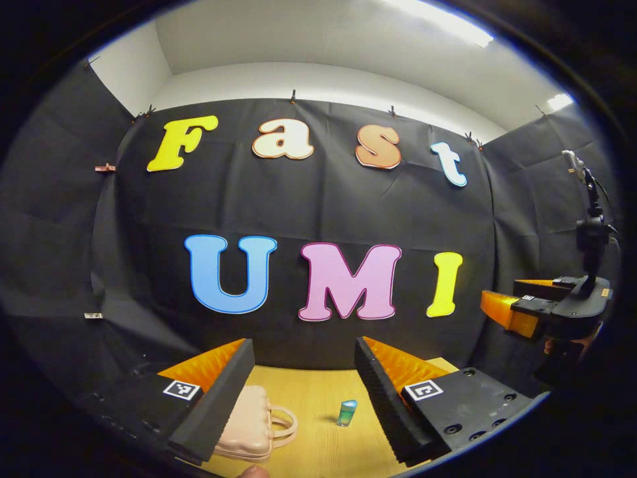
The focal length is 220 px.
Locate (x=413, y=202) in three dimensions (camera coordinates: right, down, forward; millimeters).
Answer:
(378, -165, 793)

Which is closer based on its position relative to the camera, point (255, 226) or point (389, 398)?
point (389, 398)

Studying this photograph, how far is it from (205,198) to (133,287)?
51.9 centimetres

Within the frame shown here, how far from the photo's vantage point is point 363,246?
73.5cm

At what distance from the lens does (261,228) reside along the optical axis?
2.312 feet

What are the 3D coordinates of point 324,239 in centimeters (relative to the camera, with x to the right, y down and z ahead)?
(2.1, 0.4, 72.5)

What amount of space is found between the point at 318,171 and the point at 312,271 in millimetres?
410

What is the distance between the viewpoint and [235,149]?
2.425ft

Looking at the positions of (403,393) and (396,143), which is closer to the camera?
(403,393)

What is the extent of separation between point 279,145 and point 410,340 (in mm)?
1052

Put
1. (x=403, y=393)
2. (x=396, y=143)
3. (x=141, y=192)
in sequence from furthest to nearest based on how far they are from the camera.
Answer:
(x=396, y=143)
(x=141, y=192)
(x=403, y=393)

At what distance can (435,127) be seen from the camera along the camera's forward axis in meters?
0.928

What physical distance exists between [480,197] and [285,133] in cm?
100.3

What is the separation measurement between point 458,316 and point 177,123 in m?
1.683

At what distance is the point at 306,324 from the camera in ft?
2.302

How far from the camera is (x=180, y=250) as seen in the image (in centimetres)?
65.2

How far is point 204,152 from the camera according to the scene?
0.714 meters

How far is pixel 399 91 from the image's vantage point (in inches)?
38.65

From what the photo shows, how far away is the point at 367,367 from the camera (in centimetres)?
10.8

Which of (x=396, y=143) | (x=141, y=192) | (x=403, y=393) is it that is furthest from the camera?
(x=396, y=143)

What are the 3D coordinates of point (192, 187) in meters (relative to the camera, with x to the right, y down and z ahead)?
(-0.469, -0.222, 0.683)

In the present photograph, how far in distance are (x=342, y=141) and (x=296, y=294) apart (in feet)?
2.317
